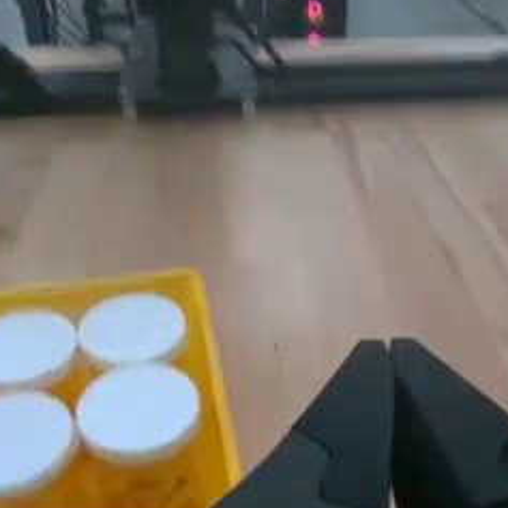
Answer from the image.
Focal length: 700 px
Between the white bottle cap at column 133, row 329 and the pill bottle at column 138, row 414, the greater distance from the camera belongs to the white bottle cap.
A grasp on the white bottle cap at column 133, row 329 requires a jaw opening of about 4.4 centimeters.
